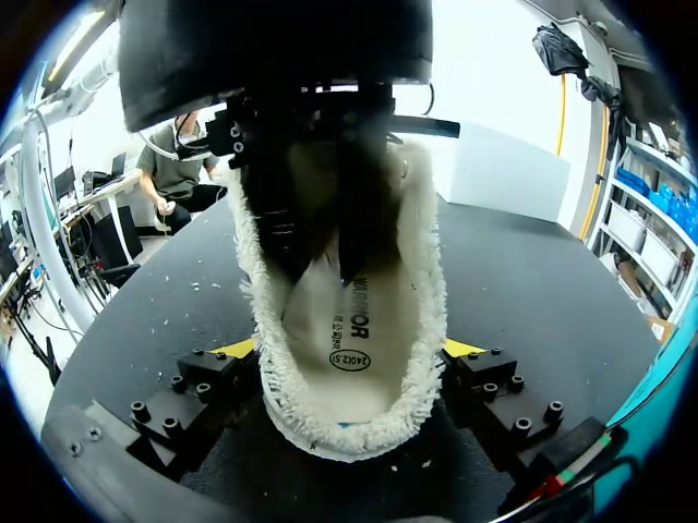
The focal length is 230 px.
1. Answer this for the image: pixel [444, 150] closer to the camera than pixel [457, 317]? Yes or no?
no
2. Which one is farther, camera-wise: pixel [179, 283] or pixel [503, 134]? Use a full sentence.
Of the pair pixel [179, 283] and pixel [503, 134], the one farther out is pixel [503, 134].
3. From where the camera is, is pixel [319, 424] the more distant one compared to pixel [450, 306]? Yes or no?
no
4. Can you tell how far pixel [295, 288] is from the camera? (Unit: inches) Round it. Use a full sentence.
Pixel [295, 288] appears at a camera distance of 5 inches.
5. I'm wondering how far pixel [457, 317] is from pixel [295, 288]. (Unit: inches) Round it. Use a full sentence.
A string stretched from pixel [295, 288] to pixel [457, 317] would measure 4 inches.
